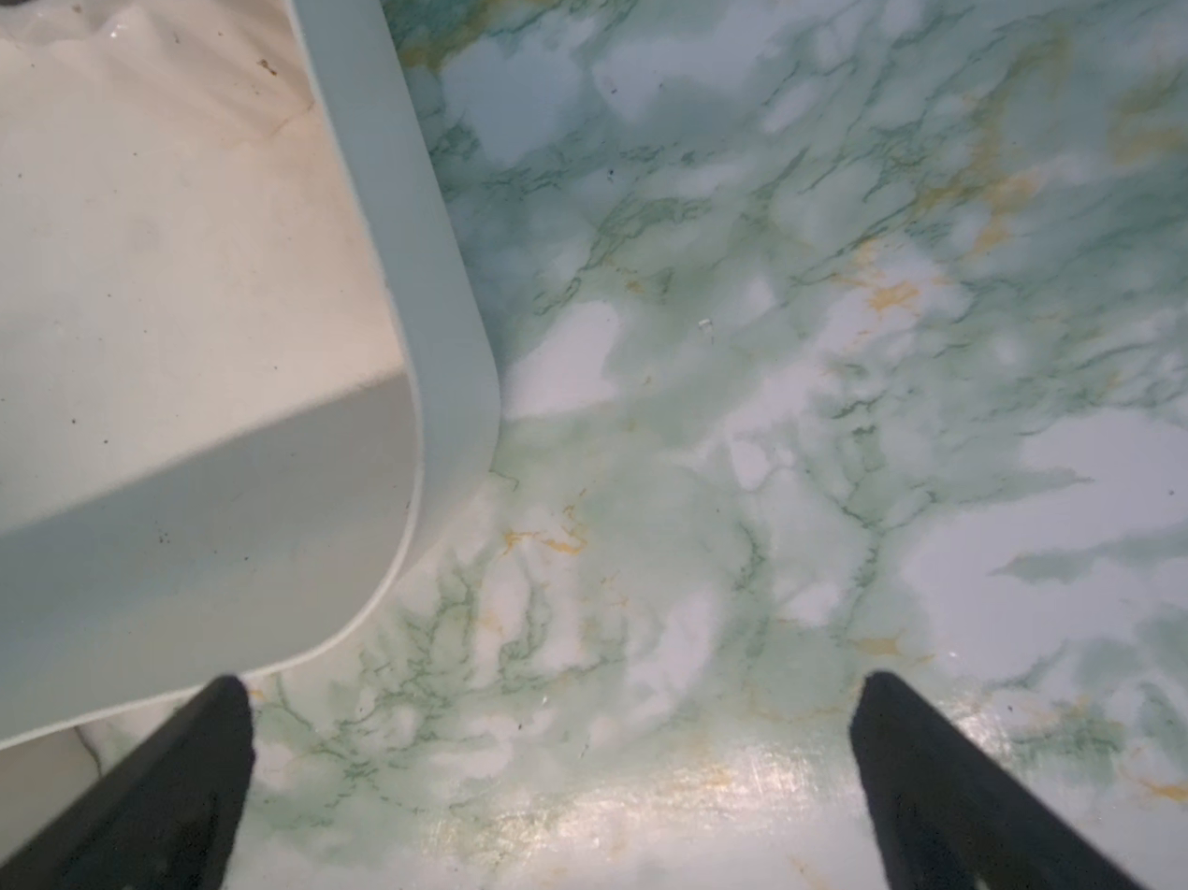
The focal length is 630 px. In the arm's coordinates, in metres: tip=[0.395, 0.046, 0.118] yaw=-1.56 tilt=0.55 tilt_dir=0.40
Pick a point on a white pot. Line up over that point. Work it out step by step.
White pot: at (168, 17)
Spot straight below the gripper: (616, 541)
Error right in the image ≈ -0.111 m
Error up in the image ≈ 0.136 m
Image right, in the arm's axes = (cos(yaw), sin(yaw)) = (cos(-1.56), sin(-1.56)) = (0.011, -1.000)
Image up, in the arm's axes = (-sin(yaw), cos(yaw)) = (1.000, 0.011)
Move = error right × image right + error up × image up = -0.111 × (0.011, -1.000) + 0.136 × (1.000, 0.011) = (0.135, 0.112) m
Goal = tip + move = (0.395, 0.046) + (0.135, 0.112) = (0.530, 0.158) m
Distance to move = √(0.135² + 0.112²) = 0.175 m
Lined up to begin with (within 0.02 m)? 0.175 ≥ 0.02, so no
